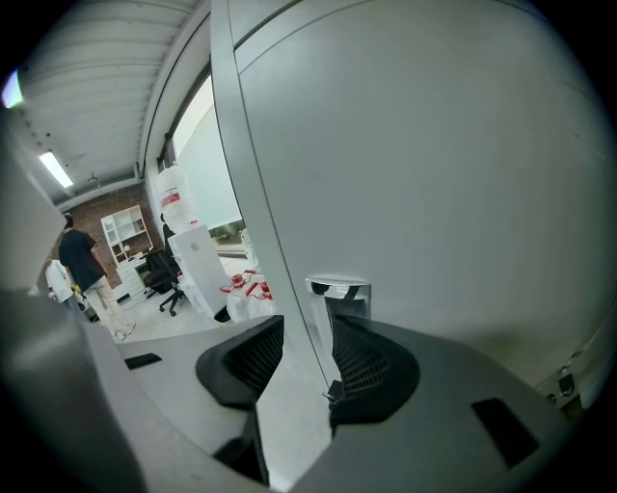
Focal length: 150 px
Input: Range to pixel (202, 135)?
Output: Around 115.8 cm
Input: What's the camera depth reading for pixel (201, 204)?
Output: Around 161.6 cm
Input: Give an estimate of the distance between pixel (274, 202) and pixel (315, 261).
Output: Around 4.7 cm
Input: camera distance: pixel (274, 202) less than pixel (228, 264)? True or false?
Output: True
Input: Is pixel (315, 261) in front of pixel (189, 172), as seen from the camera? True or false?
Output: True
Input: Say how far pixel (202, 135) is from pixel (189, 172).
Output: Around 63.0 cm
